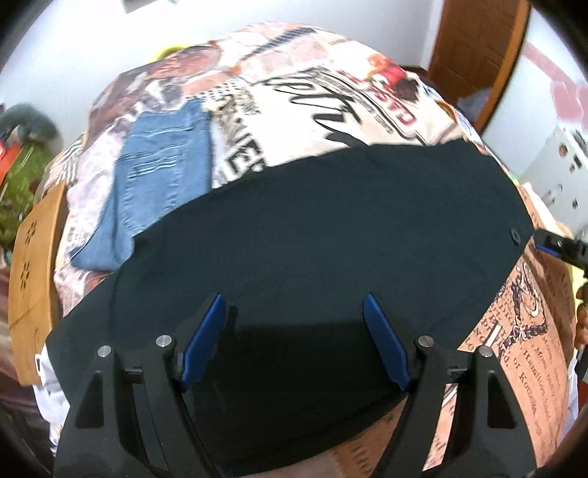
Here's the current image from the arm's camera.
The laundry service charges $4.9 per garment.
Check whether the distance from the camera to the printed bedspread at [330, 110] is below 0.5 m. True or false?
True.
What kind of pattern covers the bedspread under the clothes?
It has a busy print of lettering and drawings on a pale pink and cream background.
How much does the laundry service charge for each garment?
The laundry service charges $4.9 per garment.
Is point [418, 83] nearer the camera than point [456, 283], or is it the reverse?
Point [456, 283].
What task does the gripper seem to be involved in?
It seems to be handling or folding clothes laid out on a bed.
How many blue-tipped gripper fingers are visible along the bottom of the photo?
Two
From the camera's point of view, is point [333, 232] more than 0.3 m away? True or false?
False.
